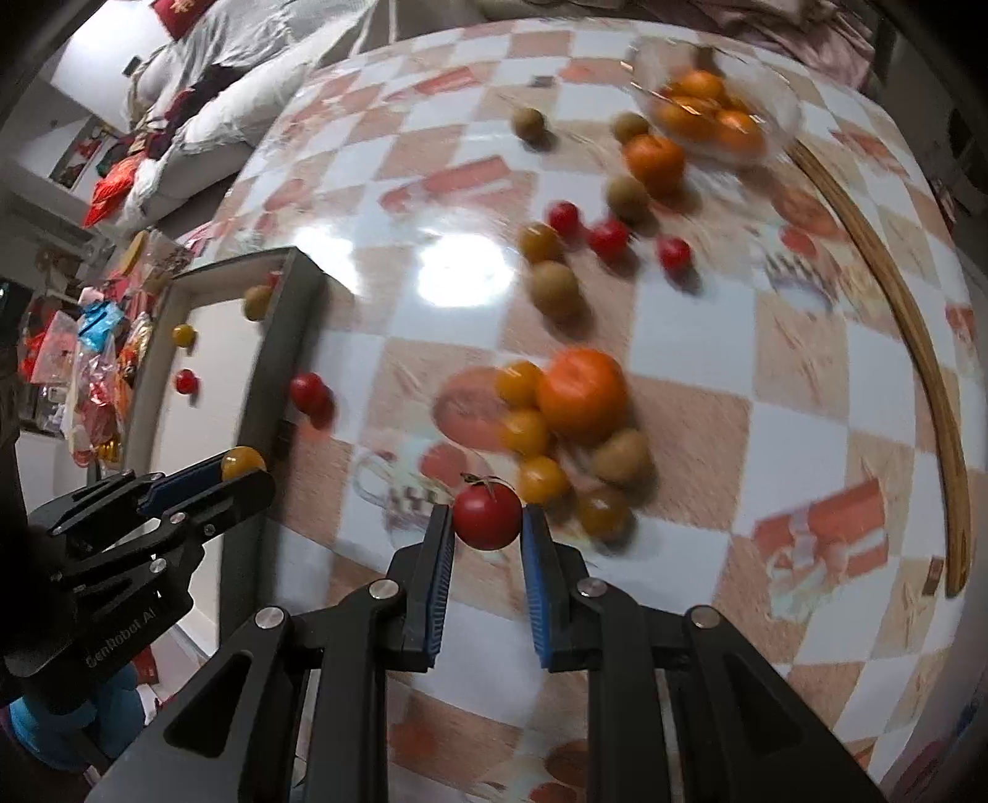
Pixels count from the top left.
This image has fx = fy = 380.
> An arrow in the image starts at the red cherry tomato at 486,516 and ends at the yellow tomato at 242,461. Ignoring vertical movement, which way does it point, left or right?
left
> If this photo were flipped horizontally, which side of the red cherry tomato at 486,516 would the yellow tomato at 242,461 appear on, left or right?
right
